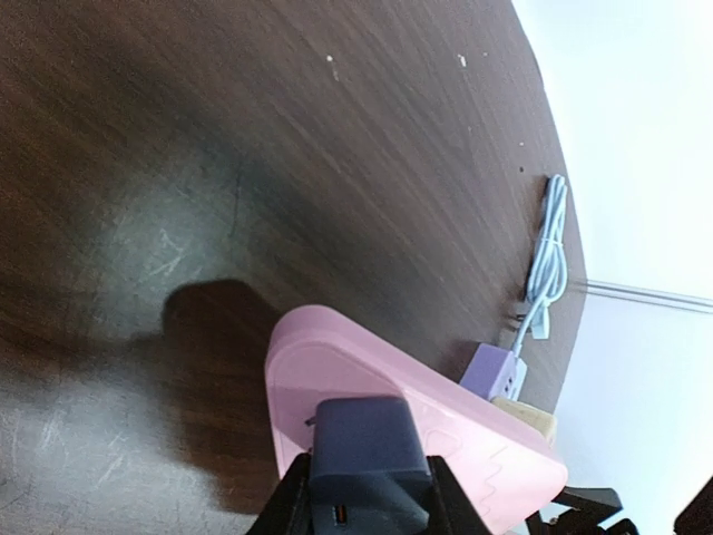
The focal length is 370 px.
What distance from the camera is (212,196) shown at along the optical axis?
0.434ft

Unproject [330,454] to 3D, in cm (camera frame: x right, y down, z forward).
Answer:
(-0.8, 4.0, 7.9)

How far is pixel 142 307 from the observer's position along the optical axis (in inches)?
4.62

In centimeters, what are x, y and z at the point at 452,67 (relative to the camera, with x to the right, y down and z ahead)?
(6.3, -15.4, 24.1)

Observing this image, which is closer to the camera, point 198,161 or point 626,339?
point 198,161

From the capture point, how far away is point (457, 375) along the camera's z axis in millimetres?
308

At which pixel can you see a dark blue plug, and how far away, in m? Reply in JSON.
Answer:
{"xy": [368, 455], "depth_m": 0.079}

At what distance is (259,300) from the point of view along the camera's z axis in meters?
0.15

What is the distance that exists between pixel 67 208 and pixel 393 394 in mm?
119

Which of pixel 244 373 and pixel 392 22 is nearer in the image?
pixel 244 373

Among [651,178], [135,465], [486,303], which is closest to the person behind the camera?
[135,465]

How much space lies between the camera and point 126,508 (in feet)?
0.37

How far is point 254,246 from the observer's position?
15.0 cm

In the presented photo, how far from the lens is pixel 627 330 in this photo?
2.477 ft

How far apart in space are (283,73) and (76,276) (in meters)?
0.12

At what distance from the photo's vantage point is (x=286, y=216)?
0.523ft

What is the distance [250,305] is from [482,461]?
111 millimetres

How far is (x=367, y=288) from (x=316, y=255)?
0.136 feet
